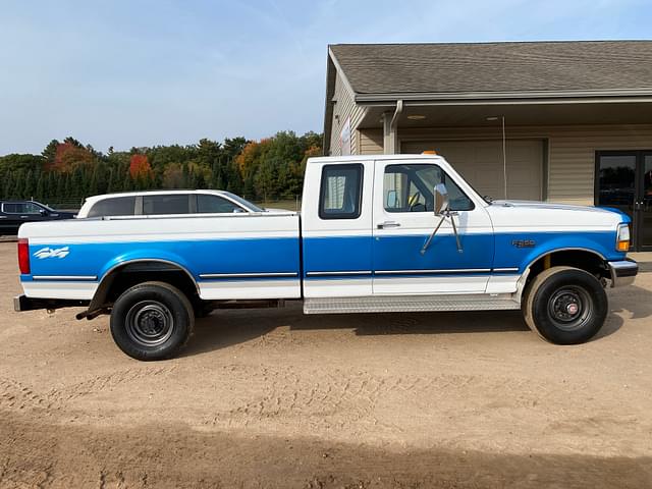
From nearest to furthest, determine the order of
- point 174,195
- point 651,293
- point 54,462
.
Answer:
1. point 54,462
2. point 651,293
3. point 174,195

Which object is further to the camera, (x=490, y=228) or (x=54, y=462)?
(x=490, y=228)

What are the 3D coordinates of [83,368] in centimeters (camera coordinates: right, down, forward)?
(-246, 125, 514)

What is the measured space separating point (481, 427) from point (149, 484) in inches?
90.6

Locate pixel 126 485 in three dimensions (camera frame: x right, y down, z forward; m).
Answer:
(-1.22, 1.47, 3.11)

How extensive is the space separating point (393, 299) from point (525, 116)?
22.2 feet

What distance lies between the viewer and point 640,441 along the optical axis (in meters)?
3.46

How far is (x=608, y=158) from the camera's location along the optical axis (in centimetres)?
1179

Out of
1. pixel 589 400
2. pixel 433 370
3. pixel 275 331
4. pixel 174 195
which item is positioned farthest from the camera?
pixel 174 195

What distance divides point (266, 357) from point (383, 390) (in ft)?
4.78

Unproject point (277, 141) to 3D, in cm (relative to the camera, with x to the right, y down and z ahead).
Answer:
(-711, -1519, 7462)

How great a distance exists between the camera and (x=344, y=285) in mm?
5289

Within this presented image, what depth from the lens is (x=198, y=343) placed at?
231 inches

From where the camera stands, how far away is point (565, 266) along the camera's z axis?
552cm

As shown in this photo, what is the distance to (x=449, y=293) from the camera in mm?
5332

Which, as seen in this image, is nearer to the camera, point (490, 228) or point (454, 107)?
point (490, 228)

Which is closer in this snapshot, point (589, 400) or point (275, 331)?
point (589, 400)

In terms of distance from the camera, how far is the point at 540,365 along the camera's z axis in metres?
4.88

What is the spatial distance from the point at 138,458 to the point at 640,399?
3.86 metres

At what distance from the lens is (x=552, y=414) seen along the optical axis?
388cm

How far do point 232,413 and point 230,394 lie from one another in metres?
0.35

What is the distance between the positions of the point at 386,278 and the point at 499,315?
7.53 feet

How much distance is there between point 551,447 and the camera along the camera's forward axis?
341cm
